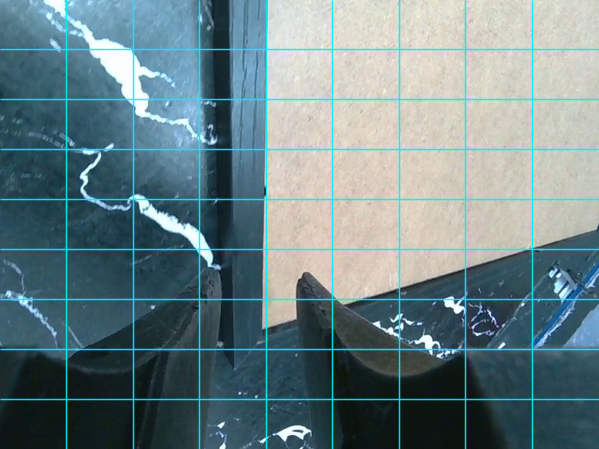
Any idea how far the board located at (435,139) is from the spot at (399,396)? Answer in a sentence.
It comes to 7.4 inches.

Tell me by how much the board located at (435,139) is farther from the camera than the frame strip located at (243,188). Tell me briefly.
1.9 inches behind.

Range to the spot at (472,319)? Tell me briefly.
Depth: 12.7 inches.

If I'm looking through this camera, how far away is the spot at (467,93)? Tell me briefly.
Somewhere near 8.5 inches.

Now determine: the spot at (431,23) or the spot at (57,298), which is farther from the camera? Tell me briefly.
The spot at (431,23).

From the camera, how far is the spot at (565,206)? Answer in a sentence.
I'd estimate 12.2 inches.

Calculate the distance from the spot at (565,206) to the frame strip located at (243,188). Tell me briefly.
Around 10.2 inches.

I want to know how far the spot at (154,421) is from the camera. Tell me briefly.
Around 2.4 inches.

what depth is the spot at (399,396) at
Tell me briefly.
Estimated at 1.8 inches.

